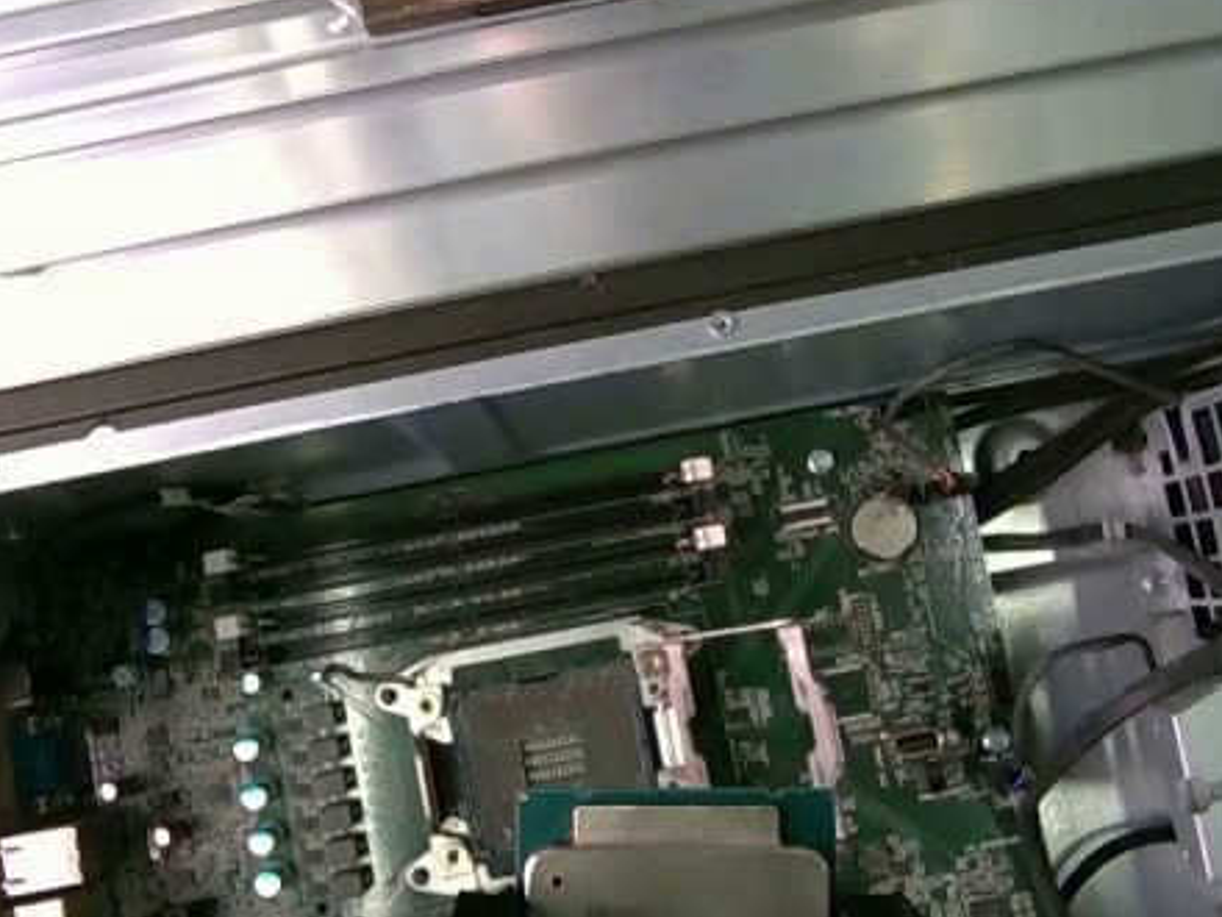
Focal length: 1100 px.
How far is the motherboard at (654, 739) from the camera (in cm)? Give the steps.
True span: about 29.8 cm
Endpoints: (30, 818), (1000, 696)
Span in pixels = sqrt((1000 - 30)^2 + (818 - 696)^2) = 978 px
Depth = focal length * true span / span in pixels = 1100 * 29.8 / 978 = 33.5 cm
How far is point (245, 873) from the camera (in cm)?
33.8
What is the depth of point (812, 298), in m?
0.20
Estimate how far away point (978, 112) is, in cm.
37.4
